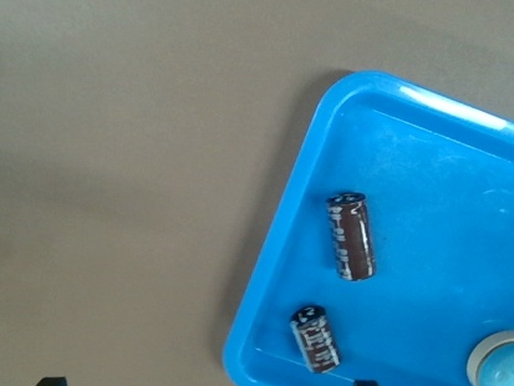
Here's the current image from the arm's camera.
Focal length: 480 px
### When adding a border on one side to centre the brown capacitor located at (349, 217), which side gets the border, left or right?
right

### Compared with the left side of the image, does the right side show more or less of the brown capacitor?
more

